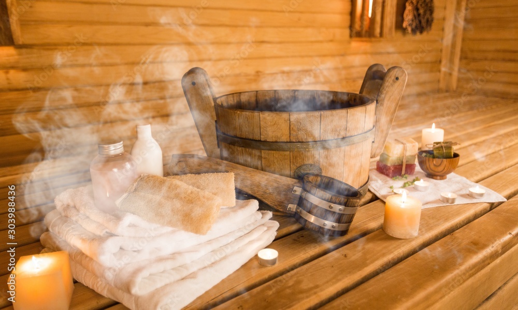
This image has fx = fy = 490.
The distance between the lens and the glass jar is 87.0 centimetres.
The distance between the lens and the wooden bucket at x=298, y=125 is 96.5 centimetres.
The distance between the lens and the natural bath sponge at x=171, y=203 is 84.3 centimetres.
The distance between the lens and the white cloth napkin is 116.2 centimetres.
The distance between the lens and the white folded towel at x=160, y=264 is 78.3 centimetres.
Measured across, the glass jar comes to 8.3 centimetres.
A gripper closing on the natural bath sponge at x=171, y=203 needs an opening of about 8.0 centimetres.
